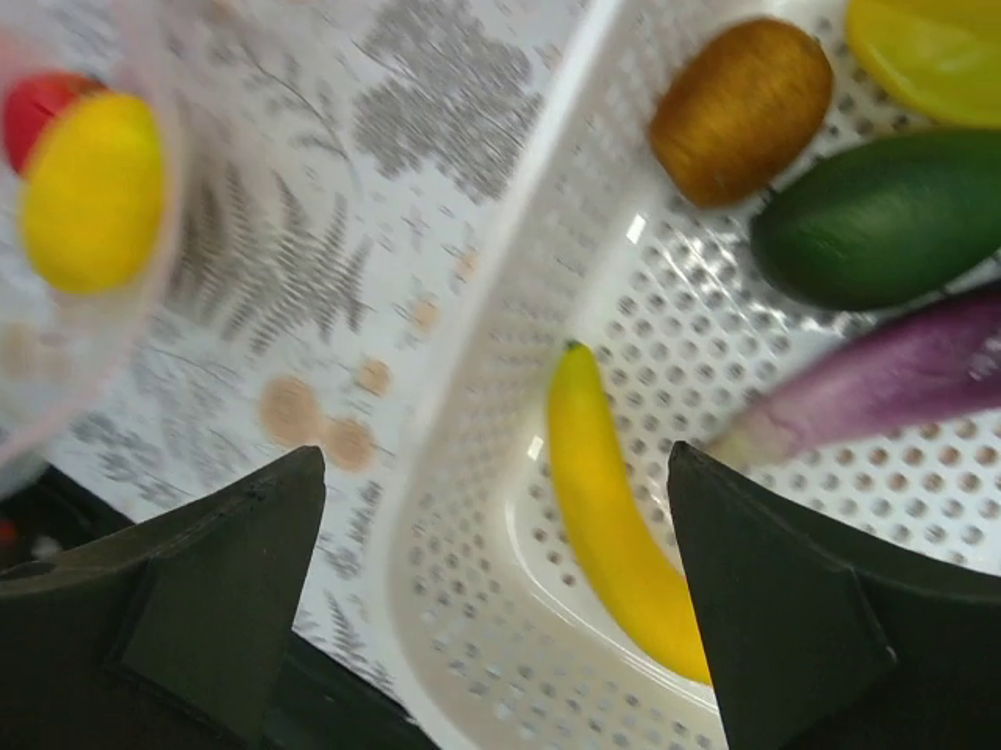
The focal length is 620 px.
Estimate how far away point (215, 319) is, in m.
0.35
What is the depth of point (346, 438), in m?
0.33
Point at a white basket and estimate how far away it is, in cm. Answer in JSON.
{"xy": [505, 655], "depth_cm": 25.9}
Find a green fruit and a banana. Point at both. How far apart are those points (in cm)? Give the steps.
Green fruit: at (892, 217), depth ≈ 18.9 cm
Banana: at (642, 589), depth ≈ 24.2 cm
Offset in the image plane ≈ 14.8 cm
Depth offset = 24.2 - 18.9 = 5.3 cm
Total distance = √(offset in the image plane² + depth offset²) = √(14.8² + 5.3²) = 15.7 cm
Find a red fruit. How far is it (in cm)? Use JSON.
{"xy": [36, 100], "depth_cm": 31.2}
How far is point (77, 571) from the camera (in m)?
0.07
